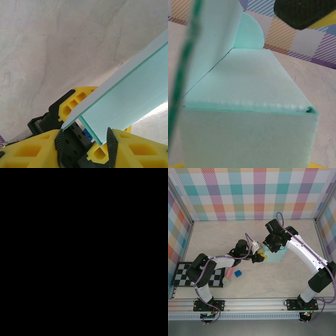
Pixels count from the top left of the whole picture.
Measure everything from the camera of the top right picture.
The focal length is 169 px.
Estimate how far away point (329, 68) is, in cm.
51.8
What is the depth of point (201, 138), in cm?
4.8
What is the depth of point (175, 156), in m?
0.226
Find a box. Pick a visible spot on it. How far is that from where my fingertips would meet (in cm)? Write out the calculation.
Where the fingertips would meet: at (242, 166), depth ≈ 9.3 cm
Box: at (247, 145), depth ≈ 4.8 cm
Ahead = object depth - fingertip depth = 4.8 - 9.3 = -4.5 cm
Right of the fingertips ≈ 0.1 cm
Down from the fingertips ≈ -2.3 cm
Total distance = √(ahead² + right² + down²) = √((-4.5)² + 0.1² + (-2.3)²) = 5.1 cm
